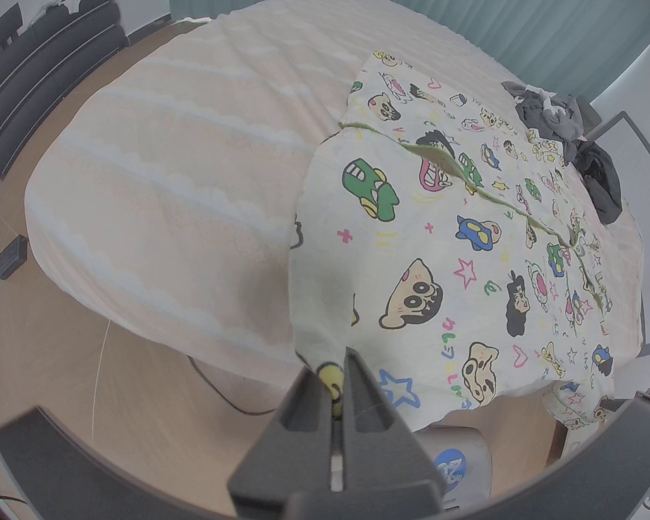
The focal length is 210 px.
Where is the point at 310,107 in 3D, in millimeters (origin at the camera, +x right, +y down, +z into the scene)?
(-16, -145, 176)

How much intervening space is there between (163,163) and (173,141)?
23mm

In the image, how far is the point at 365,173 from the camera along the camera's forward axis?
0.134m

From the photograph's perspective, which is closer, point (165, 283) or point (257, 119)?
point (165, 283)

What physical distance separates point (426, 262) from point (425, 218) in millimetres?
33

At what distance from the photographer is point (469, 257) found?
146 millimetres

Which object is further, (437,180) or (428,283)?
(437,180)

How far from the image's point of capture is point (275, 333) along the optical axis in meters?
0.131

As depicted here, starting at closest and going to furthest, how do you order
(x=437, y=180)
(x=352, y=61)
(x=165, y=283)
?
(x=165, y=283) < (x=437, y=180) < (x=352, y=61)

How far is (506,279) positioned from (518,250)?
4.6cm

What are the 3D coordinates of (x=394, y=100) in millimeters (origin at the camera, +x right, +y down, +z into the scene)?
(82, -189, 206)

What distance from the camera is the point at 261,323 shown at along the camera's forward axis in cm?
12.9

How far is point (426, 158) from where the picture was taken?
171mm

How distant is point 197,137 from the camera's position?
0.144m

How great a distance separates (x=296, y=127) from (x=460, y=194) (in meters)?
0.158

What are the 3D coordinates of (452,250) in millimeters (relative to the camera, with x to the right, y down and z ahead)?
(94, -5, 143)

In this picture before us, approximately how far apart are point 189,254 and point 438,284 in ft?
0.532

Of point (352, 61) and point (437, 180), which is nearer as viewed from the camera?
point (437, 180)

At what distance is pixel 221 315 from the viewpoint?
126mm

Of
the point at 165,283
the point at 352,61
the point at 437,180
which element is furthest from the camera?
the point at 352,61

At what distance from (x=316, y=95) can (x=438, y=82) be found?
0.234m

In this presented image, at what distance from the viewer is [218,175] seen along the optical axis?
13.8 centimetres

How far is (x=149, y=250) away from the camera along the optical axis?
117 millimetres
